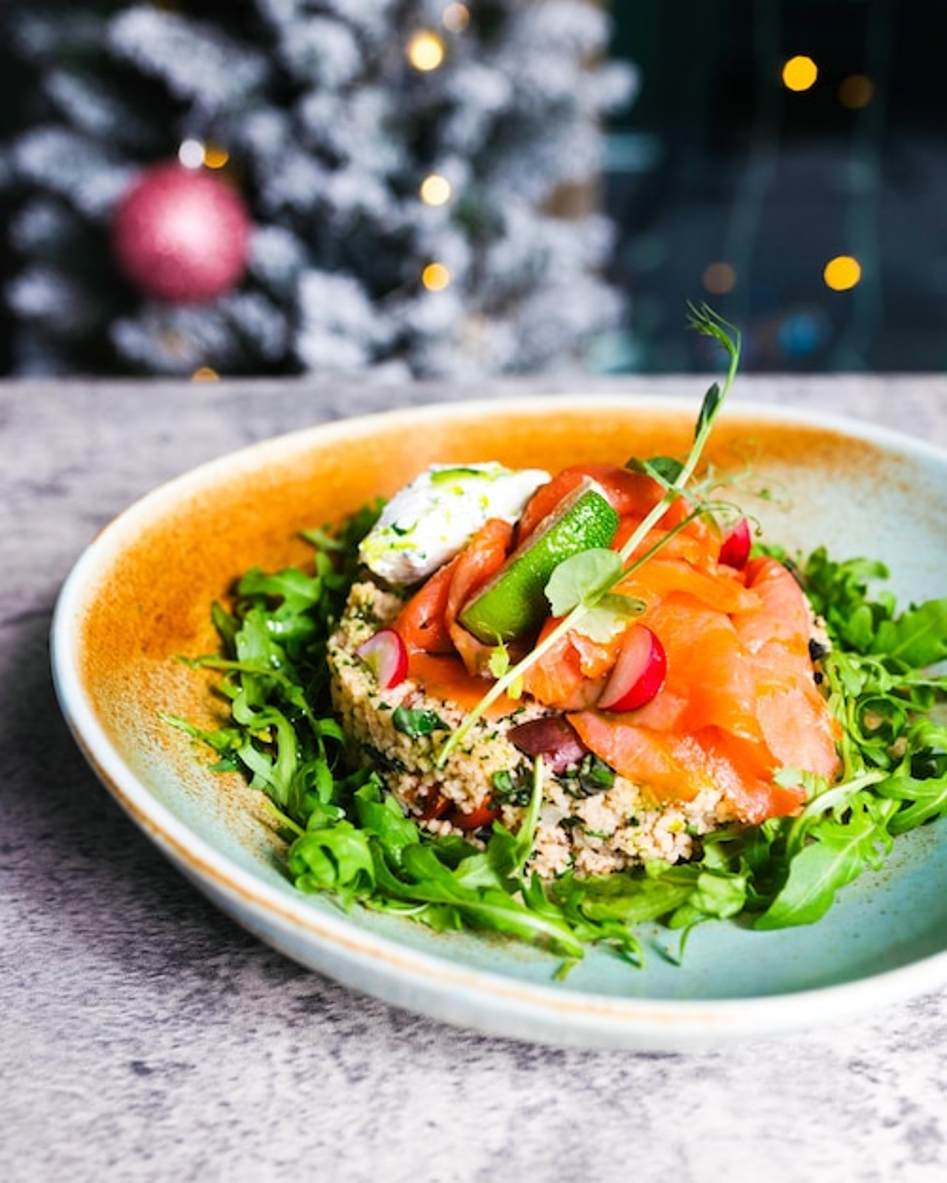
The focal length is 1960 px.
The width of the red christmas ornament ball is 72 mm.
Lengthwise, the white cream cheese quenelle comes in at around 58 mm.
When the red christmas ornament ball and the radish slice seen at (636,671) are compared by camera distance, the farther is the red christmas ornament ball.
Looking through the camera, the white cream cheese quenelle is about 570 mm away.
